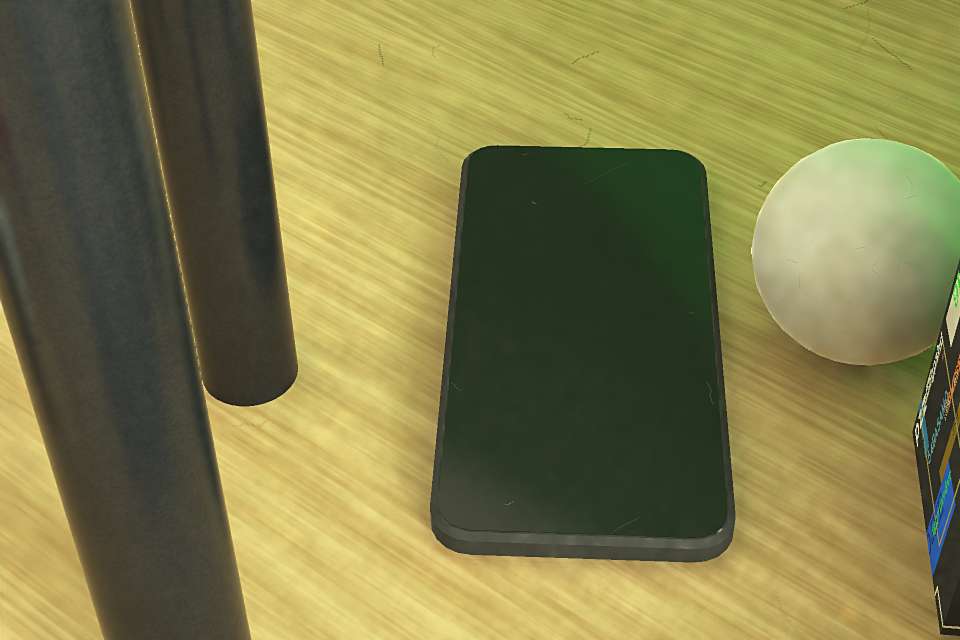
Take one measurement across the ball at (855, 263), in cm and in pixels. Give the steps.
True size: about 5.5 cm
Opposite edges: (855, 139), (855, 364)
Apparent size = 364 - 139 = 225 px
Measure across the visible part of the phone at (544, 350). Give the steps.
True size: about 7.0 cm
Opposite edges: (445, 347), (721, 357)
Apparent size = sqrt((721 - 445)^2 + (357 - 347)^2) = 276 px
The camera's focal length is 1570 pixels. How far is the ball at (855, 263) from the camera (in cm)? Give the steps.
Distance = focal length * true size / apparent size = 1570 * 5.5 / 225 = 38.4 cm
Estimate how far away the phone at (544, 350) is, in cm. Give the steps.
Distance = focal length * true size / apparent size = 1570 * 7.0 / 276 = 39.8 cm
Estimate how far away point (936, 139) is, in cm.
47.2
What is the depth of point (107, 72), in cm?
18.6
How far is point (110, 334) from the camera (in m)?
0.210
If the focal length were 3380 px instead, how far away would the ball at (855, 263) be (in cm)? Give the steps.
Distance = focal length * true size / apparent size = 3380 * 5.5 / 225 = 82.6 cm
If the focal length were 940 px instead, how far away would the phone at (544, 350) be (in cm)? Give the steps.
Distance = focal length * true size / apparent size = 940 * 7.0 / 276 = 23.8 cm
